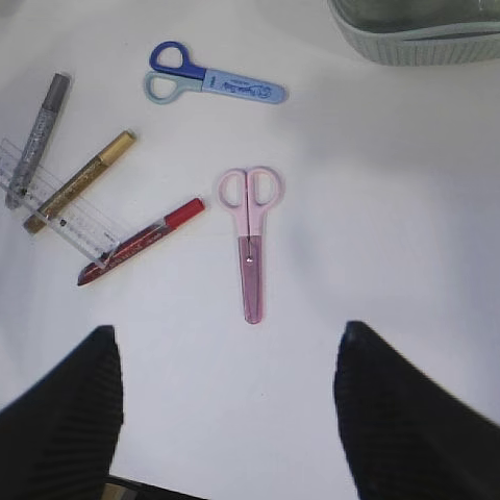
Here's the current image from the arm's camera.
camera range to the pink scissors @ (250,213) ... 406 mm
the blue scissors @ (190,77) horizontal side vs hand ... left
the blue scissors @ (190,77) up/down offset (gripper frame) ... up 12 mm
